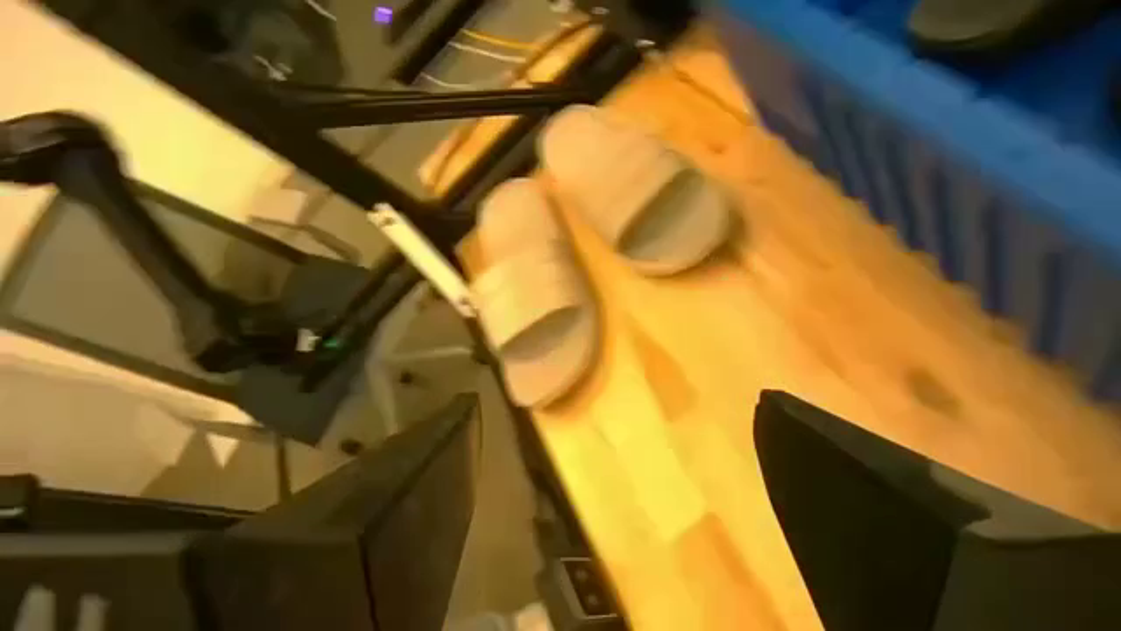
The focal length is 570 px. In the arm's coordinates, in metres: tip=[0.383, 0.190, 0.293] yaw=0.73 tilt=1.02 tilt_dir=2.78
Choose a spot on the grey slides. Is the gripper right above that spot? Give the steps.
Grey slides: pixel (633, 193)
Going straight down, the gripper lands at: (909, 555)
Gap right in the image: about -0.125 m
Gap up in the image: about 0.283 m
Image right, in the arm's axes = (cos(yaw), sin(yaw)) = (cos(0.73), sin(0.73)) = (0.745, 0.667)
Image up, in the arm's axes = (-sin(yaw), cos(yaw)) = (-0.667, 0.745)
Move = gap right * image right + gap up * image up = -0.125 * (0.745, 0.667) + 0.283 * (-0.667, 0.745) = (-0.282, 0.127) m
New position = tip + move = (0.383, 0.190) + (-0.282, 0.127) = (0.101, 0.317) m
Distance to move = sqrt((-0.282)^2 + 0.127^2) = 0.309 m
Lined up (within 0.02 m)? 0.309 >= 0.02, so no
